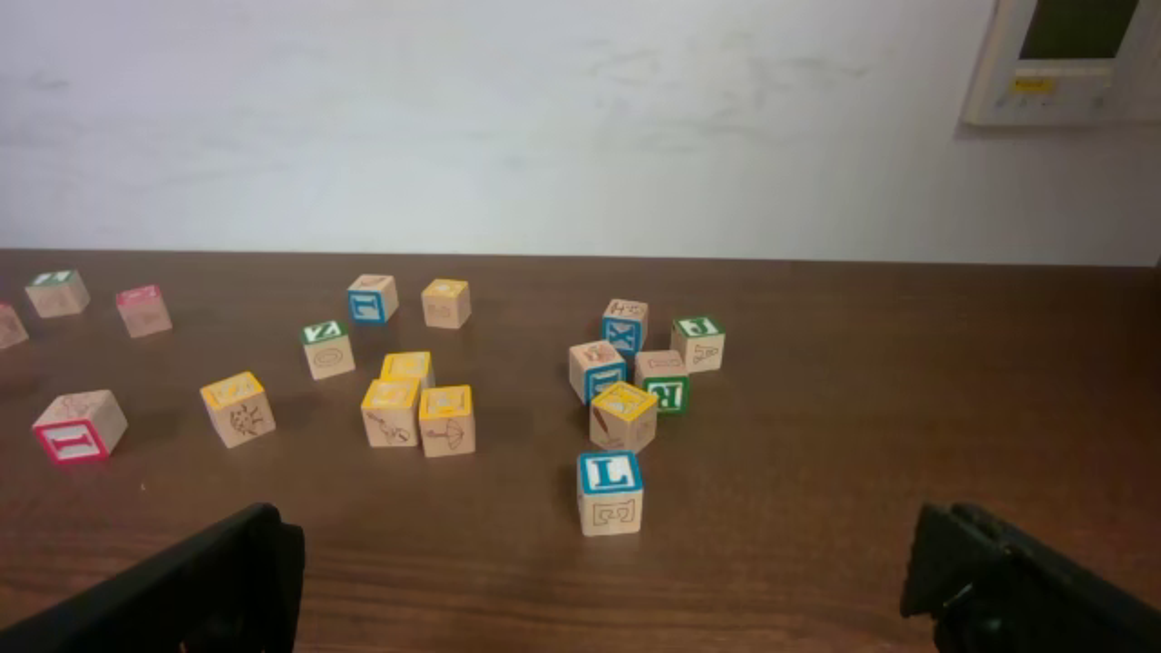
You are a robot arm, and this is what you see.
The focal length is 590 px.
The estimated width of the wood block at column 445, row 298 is 37 mm.
